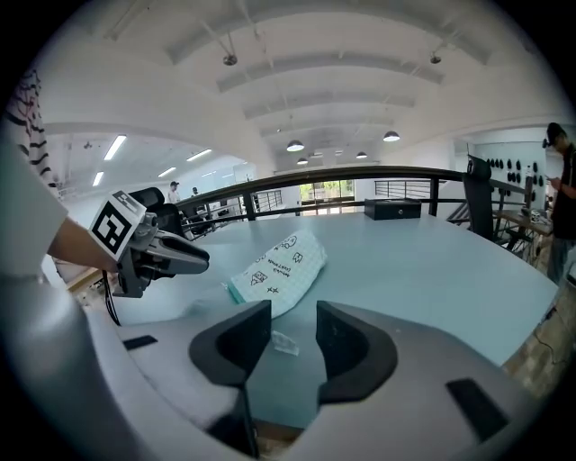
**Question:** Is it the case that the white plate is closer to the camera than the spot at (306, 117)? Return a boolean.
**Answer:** not visible

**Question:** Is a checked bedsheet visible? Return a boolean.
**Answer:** false

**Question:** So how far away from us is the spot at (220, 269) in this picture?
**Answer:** 0.327 m

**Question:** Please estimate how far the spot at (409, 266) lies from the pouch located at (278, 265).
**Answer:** 0.273 m

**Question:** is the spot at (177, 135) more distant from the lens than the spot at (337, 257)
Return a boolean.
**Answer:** true

